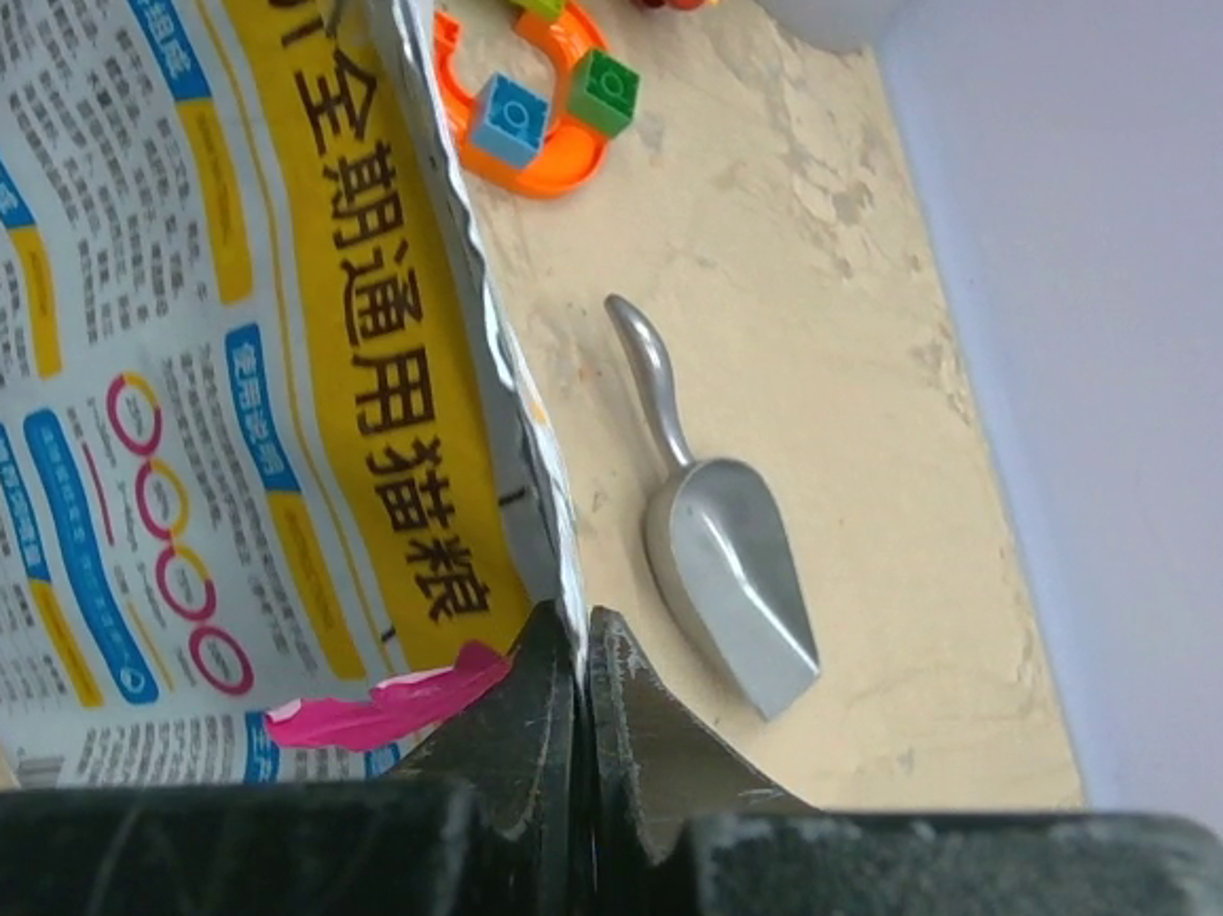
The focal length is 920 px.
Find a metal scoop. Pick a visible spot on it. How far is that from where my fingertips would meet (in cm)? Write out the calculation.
Where the fingertips would meet: pixel (582, 679), depth ≈ 14.8 cm
Metal scoop: pixel (718, 544), depth ≈ 49.3 cm
Forward = object depth − fingertip depth = 49.3 − 14.8 = 34.5 cm
Right of the fingertips ≈ 6.8 cm
Down from the fingertips ≈ -1.1 cm
Straight-line distance = √(forward² + right² + down²) = √(34.5² + 6.8² + (-1.1)²) = 35.2 cm
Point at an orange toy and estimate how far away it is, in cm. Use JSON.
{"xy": [568, 159], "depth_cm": 48.9}
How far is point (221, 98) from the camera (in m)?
0.158
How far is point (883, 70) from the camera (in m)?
0.692
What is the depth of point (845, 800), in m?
0.543
